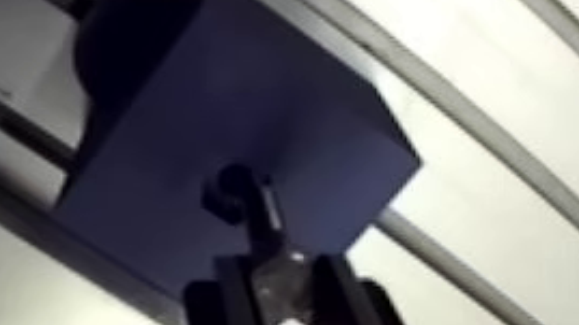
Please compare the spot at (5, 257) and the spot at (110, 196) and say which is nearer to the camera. the spot at (110, 196)
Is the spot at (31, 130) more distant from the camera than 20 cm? yep
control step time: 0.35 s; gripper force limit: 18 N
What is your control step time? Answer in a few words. 0.35 s
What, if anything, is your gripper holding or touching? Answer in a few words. A dark, hooked or knobbed piece
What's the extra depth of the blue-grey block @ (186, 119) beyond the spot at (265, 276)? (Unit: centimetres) about 3.8 cm
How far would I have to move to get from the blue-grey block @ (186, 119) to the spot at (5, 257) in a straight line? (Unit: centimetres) about 11.7 cm
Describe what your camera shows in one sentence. A dark blue, flat-faced block with a dark knob or hook on it sits in front of my gripper, against a background of pale panels separated by diagonal grey bars.
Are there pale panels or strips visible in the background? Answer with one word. Yes
